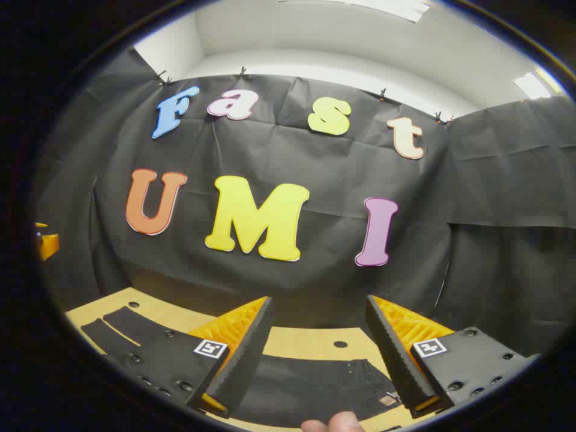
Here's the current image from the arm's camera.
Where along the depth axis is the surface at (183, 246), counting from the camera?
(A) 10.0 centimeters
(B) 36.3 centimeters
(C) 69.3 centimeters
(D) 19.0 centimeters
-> (C) 69.3 centimeters
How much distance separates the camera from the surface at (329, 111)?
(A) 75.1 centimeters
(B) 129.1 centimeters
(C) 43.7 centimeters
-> (A) 75.1 centimeters
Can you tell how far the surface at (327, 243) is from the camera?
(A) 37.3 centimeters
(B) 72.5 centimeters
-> (B) 72.5 centimeters
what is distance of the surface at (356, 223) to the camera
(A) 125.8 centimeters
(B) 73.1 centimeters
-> (B) 73.1 centimeters
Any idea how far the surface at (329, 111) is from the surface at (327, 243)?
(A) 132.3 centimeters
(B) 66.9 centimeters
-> (B) 66.9 centimeters
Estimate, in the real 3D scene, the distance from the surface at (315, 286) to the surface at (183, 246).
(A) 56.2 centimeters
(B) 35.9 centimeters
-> (A) 56.2 centimeters
